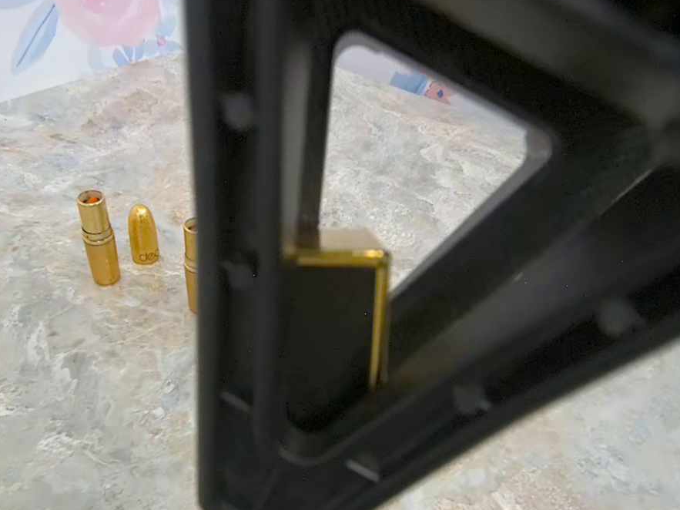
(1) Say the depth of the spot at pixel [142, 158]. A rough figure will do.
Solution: around 48 cm
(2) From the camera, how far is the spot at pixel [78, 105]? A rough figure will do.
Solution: around 54 cm
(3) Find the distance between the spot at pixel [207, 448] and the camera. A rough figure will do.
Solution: around 6 cm
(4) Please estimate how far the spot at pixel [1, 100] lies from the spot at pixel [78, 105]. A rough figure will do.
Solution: around 9 cm
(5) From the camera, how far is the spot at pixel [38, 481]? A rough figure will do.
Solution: around 23 cm
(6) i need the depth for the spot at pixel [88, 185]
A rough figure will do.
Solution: around 43 cm
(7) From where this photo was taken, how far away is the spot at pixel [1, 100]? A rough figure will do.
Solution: around 55 cm
